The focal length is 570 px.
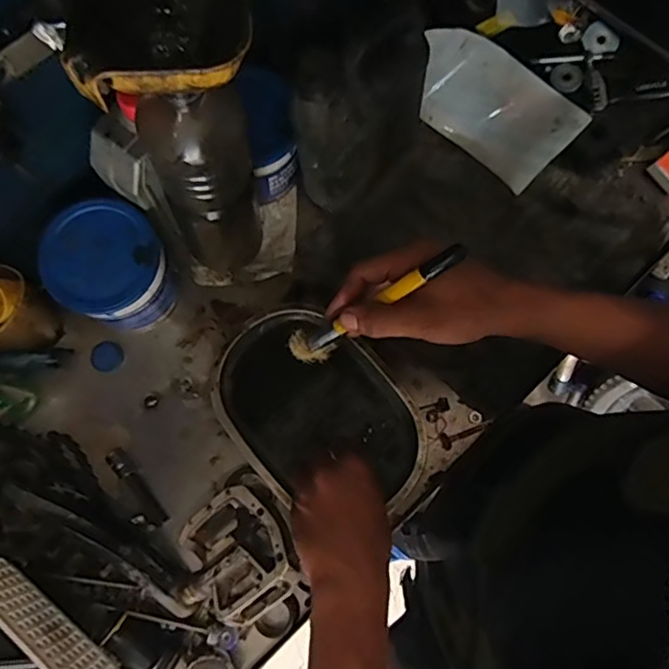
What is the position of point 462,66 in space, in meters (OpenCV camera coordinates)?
(0.132, -0.275, 0.586)

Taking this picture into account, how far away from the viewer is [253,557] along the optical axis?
0.480 meters

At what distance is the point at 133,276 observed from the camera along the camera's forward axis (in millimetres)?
504

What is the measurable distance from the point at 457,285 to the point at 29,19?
0.329 metres

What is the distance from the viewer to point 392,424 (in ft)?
1.810

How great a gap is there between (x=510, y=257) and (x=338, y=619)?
1.289 ft

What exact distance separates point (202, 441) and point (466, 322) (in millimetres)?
292

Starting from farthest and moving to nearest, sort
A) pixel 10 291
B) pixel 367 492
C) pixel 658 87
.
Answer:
pixel 658 87 → pixel 10 291 → pixel 367 492

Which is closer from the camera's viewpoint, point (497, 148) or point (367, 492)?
point (367, 492)

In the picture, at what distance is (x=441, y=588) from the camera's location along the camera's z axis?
48.0 centimetres

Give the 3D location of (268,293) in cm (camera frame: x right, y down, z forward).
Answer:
(-6.9, -4.3, 59.6)

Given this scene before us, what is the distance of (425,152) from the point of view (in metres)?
0.625

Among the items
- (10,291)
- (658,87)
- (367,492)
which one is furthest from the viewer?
(658,87)

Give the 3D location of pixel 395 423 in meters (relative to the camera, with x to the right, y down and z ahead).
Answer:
(0.059, 0.086, 0.551)

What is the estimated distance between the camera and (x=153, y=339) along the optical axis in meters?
0.581

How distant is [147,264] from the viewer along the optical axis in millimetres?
501

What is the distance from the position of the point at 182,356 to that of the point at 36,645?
269 mm

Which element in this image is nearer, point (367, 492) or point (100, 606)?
point (367, 492)

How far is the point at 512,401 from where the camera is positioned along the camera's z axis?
0.566 metres

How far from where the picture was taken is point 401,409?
553 millimetres

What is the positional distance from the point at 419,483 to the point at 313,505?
14.6cm

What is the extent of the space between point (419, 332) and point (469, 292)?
4.6cm
